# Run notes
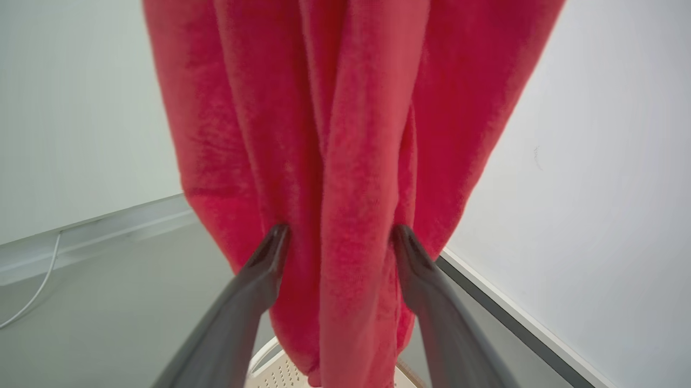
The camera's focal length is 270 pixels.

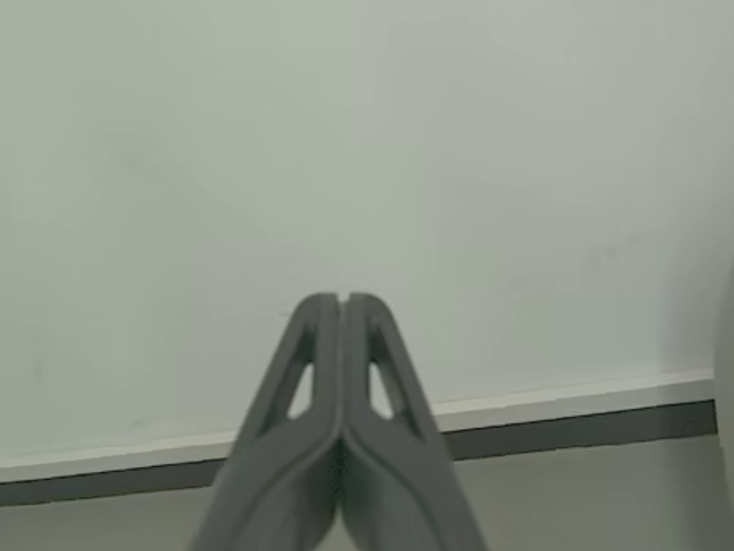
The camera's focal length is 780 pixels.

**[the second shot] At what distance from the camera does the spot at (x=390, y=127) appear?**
57.9 cm.

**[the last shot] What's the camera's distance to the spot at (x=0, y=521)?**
88.2 cm.

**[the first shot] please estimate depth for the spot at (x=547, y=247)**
48.2 cm.

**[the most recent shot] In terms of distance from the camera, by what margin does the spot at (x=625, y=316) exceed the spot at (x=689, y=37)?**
13.0 cm.

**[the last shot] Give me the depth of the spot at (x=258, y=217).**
63.8 cm.

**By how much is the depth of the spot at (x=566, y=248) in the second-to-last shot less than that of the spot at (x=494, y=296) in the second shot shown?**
19.4 cm.

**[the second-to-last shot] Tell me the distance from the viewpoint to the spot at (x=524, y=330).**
54.8 cm.

